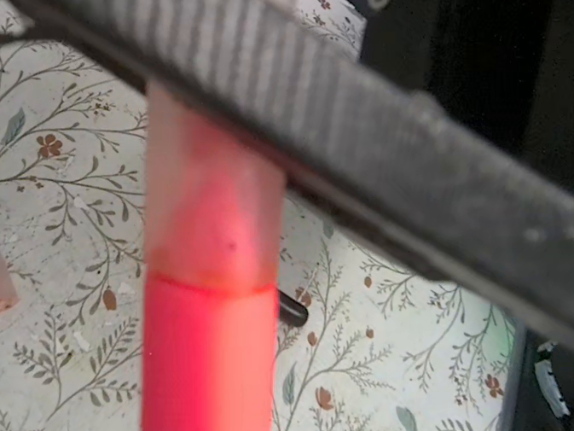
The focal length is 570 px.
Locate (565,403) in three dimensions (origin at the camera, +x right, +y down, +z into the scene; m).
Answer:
(0.174, 0.110, 0.425)

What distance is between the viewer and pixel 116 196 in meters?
0.321

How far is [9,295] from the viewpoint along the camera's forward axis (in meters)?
0.248

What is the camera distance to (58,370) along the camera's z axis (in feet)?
0.841

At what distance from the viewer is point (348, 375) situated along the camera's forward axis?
0.356m

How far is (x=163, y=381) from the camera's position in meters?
0.055

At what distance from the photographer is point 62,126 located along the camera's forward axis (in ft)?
1.055

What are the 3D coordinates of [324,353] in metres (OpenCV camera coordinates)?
(0.018, 0.073, 0.354)

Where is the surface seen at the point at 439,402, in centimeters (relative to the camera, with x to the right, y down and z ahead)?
(8.8, 10.4, 38.7)

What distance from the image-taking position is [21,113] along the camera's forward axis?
0.310 m

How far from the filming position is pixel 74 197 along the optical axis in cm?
30.4

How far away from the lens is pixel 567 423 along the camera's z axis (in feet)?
1.389
